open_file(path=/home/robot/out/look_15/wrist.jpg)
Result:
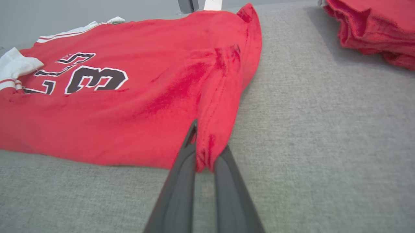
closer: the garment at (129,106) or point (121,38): The garment at (129,106)
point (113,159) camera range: 4.8 inches
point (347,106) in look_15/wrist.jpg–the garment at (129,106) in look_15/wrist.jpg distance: 7.2 inches
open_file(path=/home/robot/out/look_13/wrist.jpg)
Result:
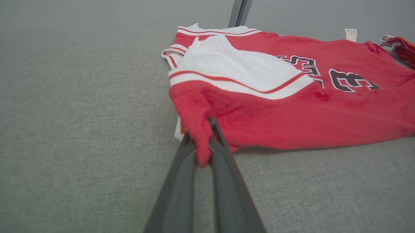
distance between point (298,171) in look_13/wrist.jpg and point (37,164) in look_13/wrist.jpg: 7.8 inches
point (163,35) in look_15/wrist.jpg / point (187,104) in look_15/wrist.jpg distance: 5.3 inches
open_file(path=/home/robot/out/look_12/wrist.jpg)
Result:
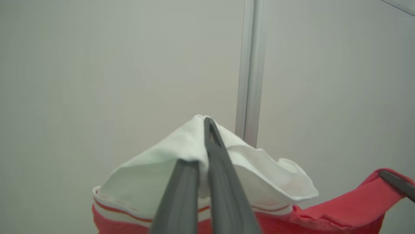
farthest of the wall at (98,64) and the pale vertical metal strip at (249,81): The pale vertical metal strip
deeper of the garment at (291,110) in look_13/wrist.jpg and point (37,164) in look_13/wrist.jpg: The garment at (291,110) in look_13/wrist.jpg
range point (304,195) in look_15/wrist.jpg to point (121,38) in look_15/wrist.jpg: 10.9 inches
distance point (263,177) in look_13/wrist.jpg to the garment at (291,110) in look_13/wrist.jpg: 2.9 inches
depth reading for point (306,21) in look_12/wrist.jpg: 18.4 inches
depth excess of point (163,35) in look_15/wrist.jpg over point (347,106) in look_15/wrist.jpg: 3.5 inches
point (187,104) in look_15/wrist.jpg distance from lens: 5.2 inches
